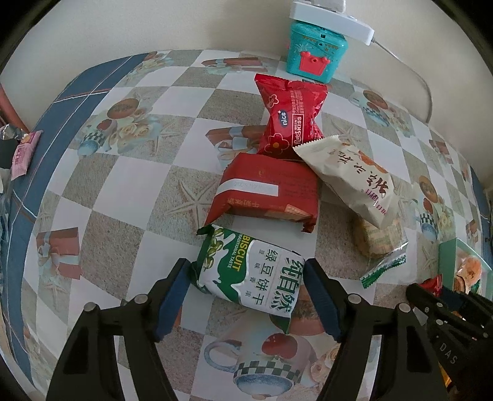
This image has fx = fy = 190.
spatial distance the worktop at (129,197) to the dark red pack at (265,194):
5 in.
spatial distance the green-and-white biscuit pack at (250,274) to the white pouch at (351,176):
4 in.
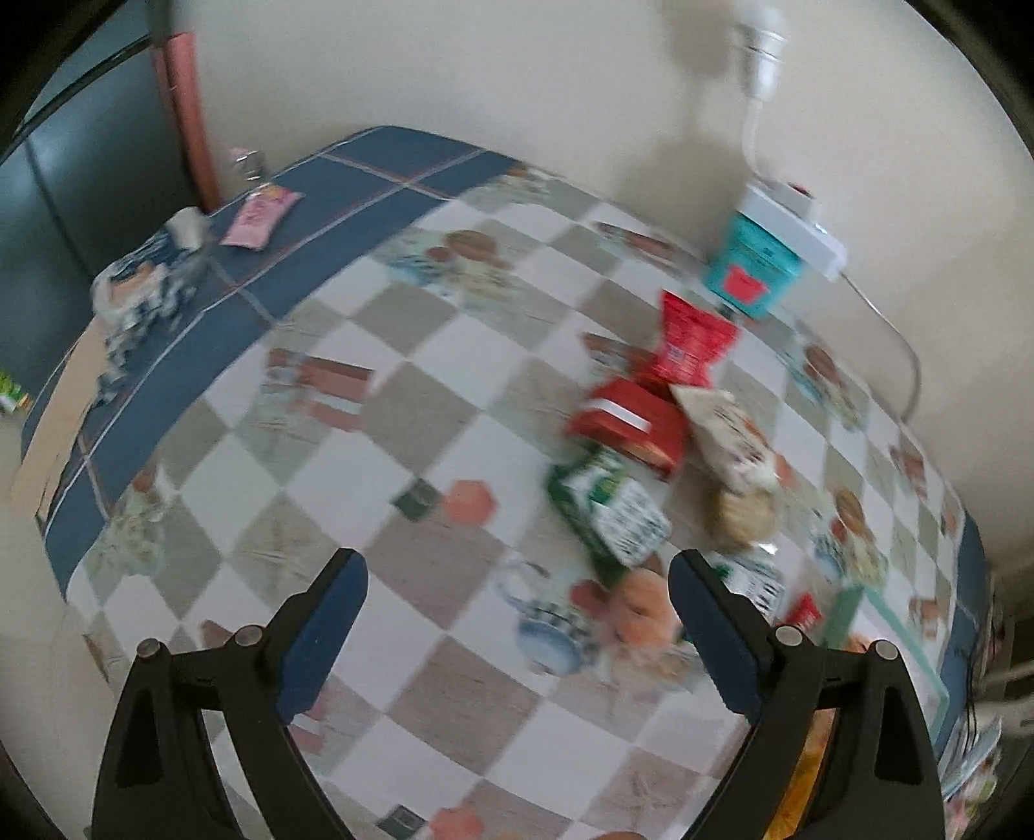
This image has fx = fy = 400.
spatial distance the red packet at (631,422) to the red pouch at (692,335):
3 in.
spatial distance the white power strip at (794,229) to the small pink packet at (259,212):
20 in.
